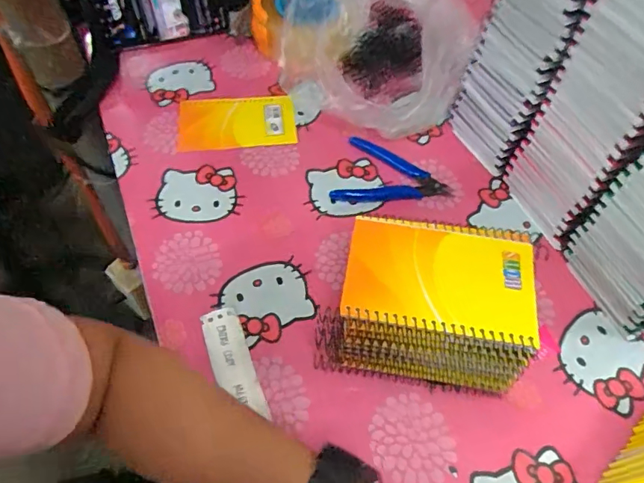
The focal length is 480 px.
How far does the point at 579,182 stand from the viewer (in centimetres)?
42.4

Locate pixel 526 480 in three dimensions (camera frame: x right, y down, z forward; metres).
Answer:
(0.150, 0.175, 0.354)

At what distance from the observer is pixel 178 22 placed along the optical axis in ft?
2.00

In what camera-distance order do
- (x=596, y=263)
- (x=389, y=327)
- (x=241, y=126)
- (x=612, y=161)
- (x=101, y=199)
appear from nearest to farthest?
1. (x=389, y=327)
2. (x=612, y=161)
3. (x=596, y=263)
4. (x=241, y=126)
5. (x=101, y=199)

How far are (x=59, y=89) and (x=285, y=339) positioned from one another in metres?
0.41

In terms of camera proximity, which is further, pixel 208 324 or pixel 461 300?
pixel 208 324

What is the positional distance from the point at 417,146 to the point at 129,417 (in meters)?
0.39

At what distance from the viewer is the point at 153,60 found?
61.7cm

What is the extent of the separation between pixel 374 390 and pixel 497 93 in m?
0.31

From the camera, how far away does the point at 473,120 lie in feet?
1.72

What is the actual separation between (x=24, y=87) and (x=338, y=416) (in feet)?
1.74

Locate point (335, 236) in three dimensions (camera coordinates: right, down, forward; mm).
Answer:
(14, -5, 474)

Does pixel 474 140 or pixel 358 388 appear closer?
pixel 358 388

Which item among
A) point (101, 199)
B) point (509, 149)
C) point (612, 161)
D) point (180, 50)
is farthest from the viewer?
point (101, 199)

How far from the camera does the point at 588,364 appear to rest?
40.3 centimetres

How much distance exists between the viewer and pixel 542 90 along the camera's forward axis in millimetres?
435

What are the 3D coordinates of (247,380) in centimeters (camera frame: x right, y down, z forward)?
(-6.0, 11.2, 39.1)

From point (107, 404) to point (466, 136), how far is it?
0.43 meters

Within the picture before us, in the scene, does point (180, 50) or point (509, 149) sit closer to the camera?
point (509, 149)

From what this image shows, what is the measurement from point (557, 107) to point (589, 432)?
270mm

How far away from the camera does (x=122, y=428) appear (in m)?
0.32

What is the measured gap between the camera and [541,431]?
37.2 centimetres

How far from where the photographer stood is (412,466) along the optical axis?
0.36 metres
